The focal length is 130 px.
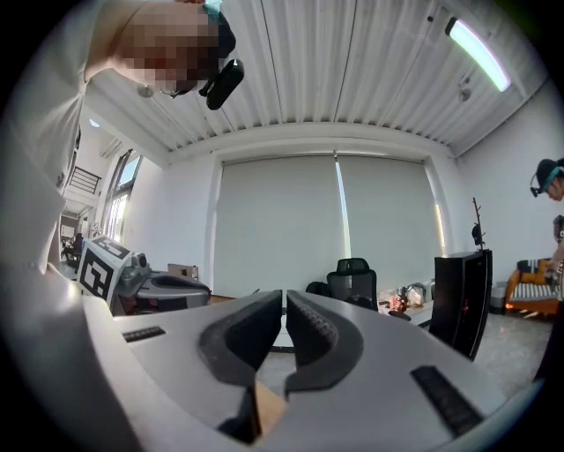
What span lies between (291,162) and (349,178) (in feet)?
2.932

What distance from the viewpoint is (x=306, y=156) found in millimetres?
1905

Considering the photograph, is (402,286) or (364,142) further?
(364,142)

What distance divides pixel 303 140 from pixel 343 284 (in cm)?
192.9

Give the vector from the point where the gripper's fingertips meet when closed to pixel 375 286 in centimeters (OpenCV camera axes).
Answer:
(98.6, 59.2, 106.7)

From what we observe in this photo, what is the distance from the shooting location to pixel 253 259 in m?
1.701

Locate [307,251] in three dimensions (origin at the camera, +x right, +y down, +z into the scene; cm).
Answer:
(30.1, 32.4, 165.2)

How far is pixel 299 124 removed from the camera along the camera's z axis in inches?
65.36

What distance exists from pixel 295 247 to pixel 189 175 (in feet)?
6.695

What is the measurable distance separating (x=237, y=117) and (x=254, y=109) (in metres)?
0.278

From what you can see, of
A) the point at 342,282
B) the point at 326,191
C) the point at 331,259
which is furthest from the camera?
the point at 326,191

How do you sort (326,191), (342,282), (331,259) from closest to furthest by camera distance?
(342,282) → (331,259) → (326,191)

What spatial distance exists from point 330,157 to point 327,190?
1.882ft

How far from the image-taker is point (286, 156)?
193.1cm

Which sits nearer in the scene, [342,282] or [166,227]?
[342,282]

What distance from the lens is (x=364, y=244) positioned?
158.0 centimetres

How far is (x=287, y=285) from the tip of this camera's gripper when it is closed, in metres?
1.654

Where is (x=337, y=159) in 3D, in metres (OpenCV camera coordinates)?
(0.839, -1.015, 1.843)

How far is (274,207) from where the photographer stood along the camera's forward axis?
180.3cm

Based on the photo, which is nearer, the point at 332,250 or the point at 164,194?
the point at 332,250

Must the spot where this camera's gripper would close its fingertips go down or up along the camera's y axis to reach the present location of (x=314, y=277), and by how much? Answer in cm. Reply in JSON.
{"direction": "down", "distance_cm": 60.0}

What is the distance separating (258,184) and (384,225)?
188.5cm

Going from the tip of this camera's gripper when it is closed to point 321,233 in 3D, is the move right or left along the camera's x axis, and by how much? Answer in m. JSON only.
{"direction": "right", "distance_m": 0.494}

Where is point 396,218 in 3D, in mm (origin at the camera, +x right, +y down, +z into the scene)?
(1619, -100, 1579)

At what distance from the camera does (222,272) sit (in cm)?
171.0

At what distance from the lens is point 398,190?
1644 mm

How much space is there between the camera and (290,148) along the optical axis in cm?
182.5
